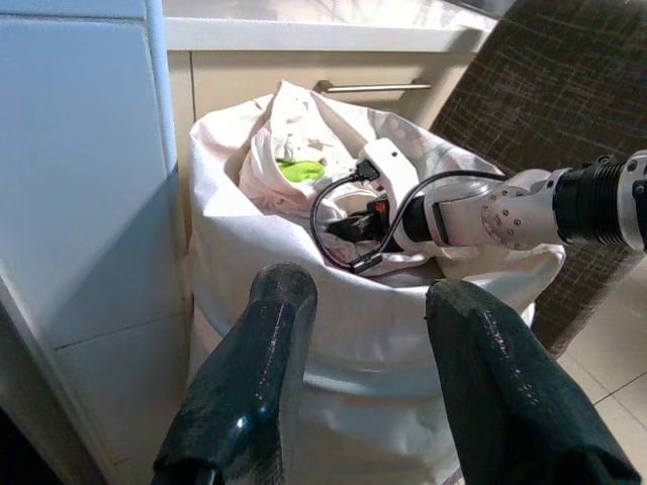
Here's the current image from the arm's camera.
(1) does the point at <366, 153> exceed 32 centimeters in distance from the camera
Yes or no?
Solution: Yes
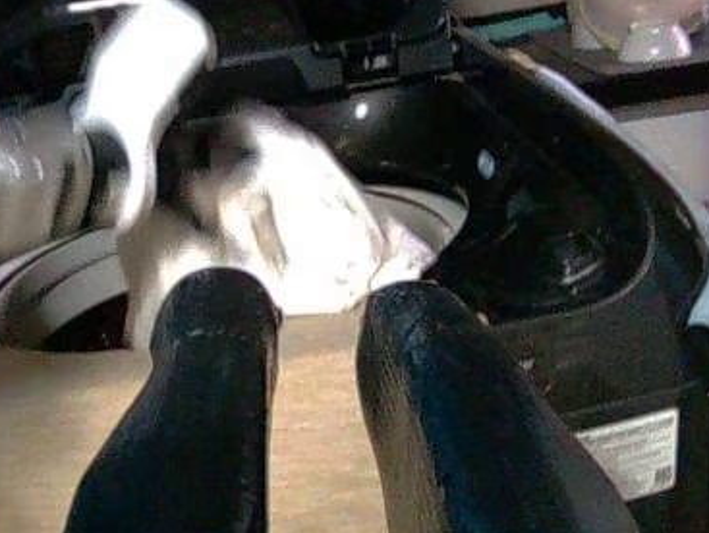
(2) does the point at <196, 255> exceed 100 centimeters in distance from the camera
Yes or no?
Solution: No
